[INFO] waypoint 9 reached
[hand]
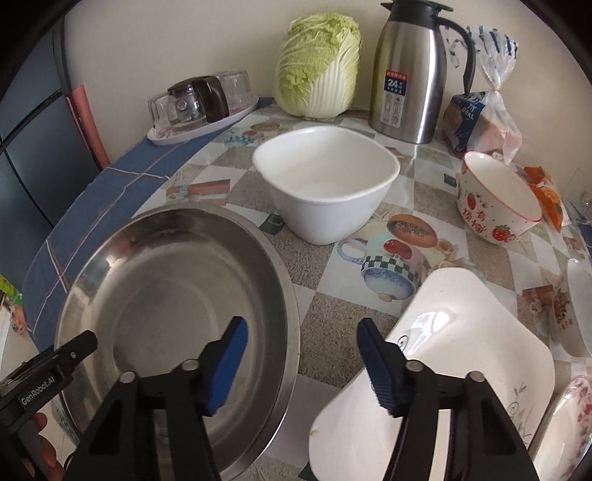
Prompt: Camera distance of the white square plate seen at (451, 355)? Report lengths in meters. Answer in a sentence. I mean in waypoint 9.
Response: I'd estimate 0.124 metres.

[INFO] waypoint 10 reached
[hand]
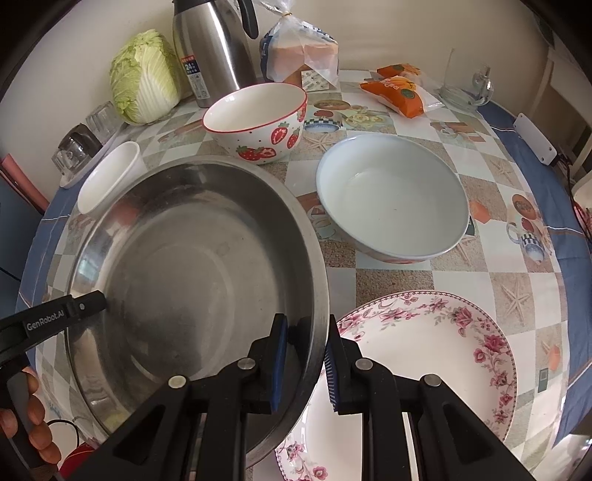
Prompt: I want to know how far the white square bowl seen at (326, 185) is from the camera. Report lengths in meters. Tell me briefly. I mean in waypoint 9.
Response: Approximately 0.229 metres.

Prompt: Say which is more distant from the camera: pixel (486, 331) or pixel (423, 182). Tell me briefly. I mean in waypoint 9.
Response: Pixel (423, 182), by depth.

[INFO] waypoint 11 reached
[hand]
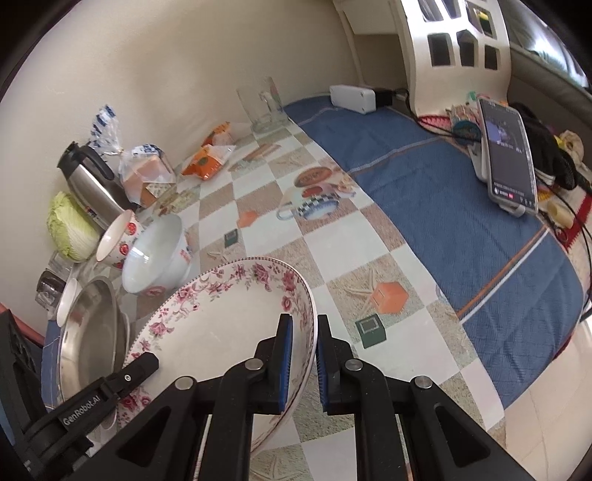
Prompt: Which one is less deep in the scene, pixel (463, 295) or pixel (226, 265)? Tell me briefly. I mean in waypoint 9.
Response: Should be pixel (463, 295).

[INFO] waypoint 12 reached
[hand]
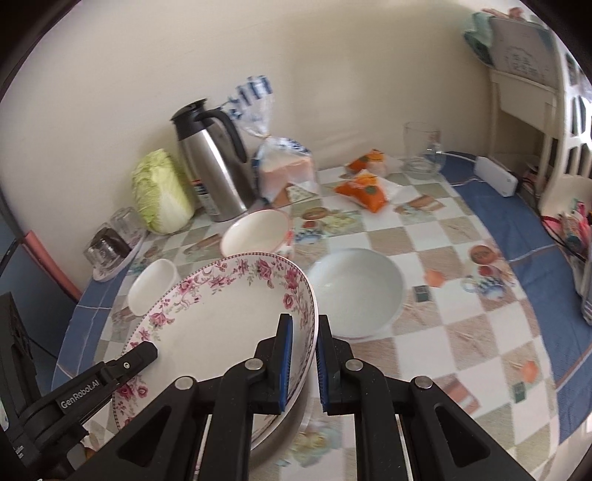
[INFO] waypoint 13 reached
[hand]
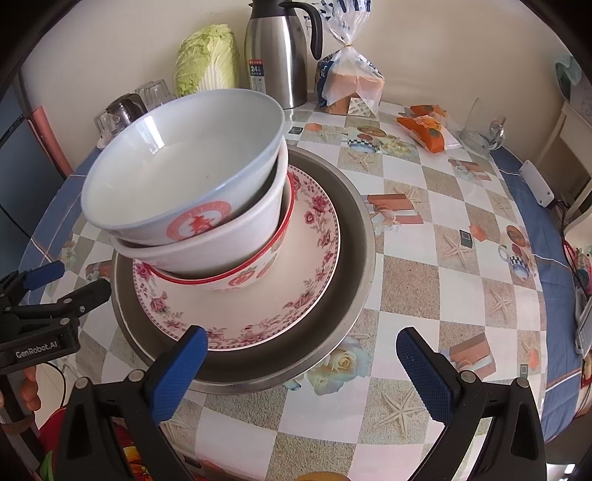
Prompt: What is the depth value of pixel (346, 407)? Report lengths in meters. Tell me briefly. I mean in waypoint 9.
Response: Somewhere near 0.099 metres.

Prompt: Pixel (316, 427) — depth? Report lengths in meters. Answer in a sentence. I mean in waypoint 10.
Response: I'd say 0.121 metres.

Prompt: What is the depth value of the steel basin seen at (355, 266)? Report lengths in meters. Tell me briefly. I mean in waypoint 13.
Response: Estimated at 0.159 metres.

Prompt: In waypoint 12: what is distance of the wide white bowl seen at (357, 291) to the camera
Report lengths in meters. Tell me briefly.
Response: Around 0.266 metres.

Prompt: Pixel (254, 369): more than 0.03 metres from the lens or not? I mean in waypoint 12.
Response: yes

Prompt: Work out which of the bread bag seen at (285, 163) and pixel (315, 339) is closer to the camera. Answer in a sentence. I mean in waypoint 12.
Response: Pixel (315, 339) is nearer.

